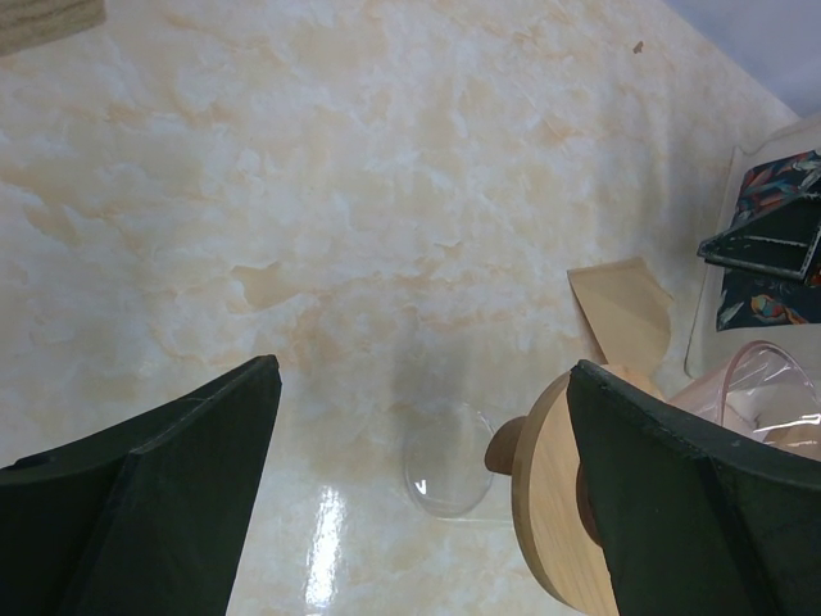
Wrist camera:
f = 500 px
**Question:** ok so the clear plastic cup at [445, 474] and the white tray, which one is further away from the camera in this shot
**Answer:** The white tray.

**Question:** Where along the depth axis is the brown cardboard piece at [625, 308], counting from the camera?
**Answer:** 49.4 centimeters.

